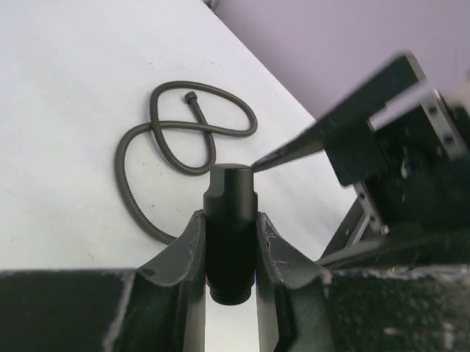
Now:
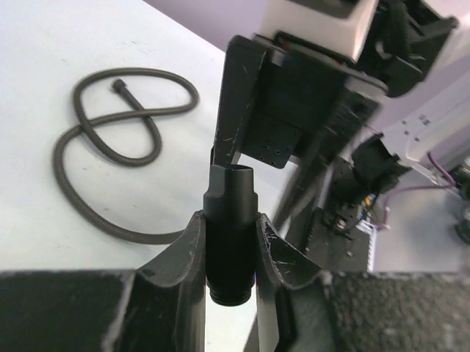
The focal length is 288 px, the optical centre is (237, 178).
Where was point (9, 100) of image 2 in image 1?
[98, 86]
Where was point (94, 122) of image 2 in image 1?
[162, 124]
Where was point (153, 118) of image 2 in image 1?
[213, 135]
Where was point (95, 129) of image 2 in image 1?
[162, 130]
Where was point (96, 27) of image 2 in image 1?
[184, 42]
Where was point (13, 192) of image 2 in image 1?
[80, 167]
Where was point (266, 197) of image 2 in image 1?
[296, 238]
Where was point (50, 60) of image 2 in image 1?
[139, 61]
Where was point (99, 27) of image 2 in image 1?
[186, 42]
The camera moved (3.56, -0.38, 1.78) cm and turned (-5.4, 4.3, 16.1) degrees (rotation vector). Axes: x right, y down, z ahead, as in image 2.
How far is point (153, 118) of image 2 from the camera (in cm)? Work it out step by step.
In image 1: (213, 135)
Lens distortion: small
Corrected for the turn = (213, 135) rotated by (5.4, -4.3, -16.1) degrees = (175, 118)
Parallax in x = 175 − 153 = 22 px
Pixels from centre = 175 − 237 = -62 px
Depth = (focal length × move right − pixels from centre × move ahead) / parallax = (288 × 3.56 − (-62) × 1.78) / 22 = (1025.28 − (-110.36)) / 22 = 1135.64 / 22 = 51.6 cm
